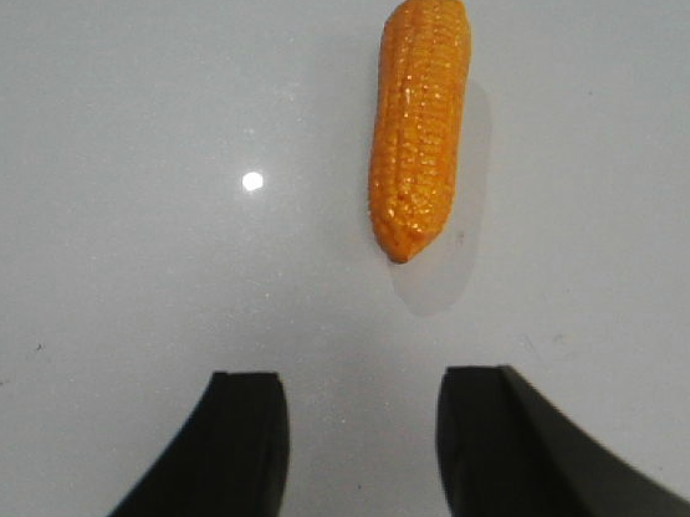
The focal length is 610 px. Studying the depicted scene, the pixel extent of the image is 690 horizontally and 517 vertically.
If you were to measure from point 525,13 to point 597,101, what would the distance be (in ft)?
0.225

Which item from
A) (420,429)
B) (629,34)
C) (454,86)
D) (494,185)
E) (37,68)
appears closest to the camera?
(420,429)

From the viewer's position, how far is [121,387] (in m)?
0.271

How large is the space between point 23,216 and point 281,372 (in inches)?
6.15

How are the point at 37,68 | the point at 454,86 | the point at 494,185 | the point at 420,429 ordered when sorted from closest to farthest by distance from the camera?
1. the point at 420,429
2. the point at 454,86
3. the point at 494,185
4. the point at 37,68

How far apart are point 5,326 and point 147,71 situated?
15.4 centimetres

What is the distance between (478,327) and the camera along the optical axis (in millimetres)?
269

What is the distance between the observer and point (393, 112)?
0.272 m

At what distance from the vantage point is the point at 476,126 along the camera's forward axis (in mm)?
312

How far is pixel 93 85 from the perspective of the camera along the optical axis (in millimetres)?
341

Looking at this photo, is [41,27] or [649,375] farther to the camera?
[41,27]

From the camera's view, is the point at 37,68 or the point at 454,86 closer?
the point at 454,86

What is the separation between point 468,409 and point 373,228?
0.174 meters

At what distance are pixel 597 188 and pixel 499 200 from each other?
0.153 ft

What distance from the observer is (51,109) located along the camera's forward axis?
1.104 feet

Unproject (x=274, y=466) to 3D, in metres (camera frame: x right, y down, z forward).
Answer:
(-0.011, 0.031, 0.092)

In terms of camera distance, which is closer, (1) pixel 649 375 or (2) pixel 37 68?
(1) pixel 649 375

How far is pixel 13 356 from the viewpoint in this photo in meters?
0.280

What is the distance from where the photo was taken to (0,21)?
36.6 cm

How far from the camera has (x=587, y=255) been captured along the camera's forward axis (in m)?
0.279

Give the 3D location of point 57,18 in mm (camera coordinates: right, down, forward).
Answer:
(-170, -142, 364)

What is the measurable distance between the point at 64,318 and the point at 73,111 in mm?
120

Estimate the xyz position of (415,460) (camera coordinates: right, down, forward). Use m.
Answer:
(0.029, 0.082, 0.249)
